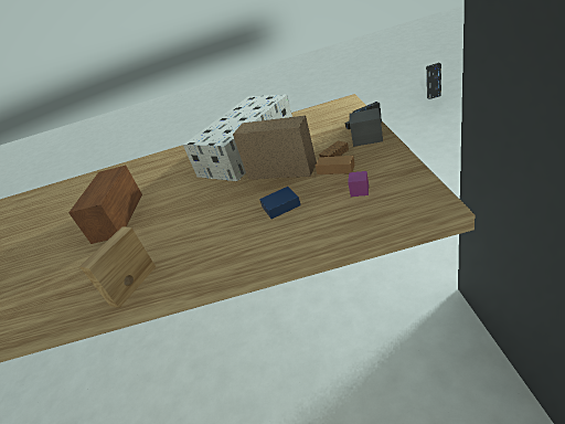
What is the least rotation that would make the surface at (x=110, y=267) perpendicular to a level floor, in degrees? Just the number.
0
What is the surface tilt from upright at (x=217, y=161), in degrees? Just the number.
0
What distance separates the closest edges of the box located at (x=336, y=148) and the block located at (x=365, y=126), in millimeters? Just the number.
14
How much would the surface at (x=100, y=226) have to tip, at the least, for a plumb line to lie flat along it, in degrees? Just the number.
0
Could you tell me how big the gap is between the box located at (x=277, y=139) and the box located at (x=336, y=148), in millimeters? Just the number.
8
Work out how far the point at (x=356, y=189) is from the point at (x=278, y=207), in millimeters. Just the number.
125
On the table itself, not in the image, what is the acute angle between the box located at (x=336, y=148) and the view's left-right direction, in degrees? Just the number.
43
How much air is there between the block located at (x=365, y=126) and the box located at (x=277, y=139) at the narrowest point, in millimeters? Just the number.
81
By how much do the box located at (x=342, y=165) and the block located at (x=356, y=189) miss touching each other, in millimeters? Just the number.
41
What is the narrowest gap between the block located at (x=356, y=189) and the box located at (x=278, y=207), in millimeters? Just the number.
80
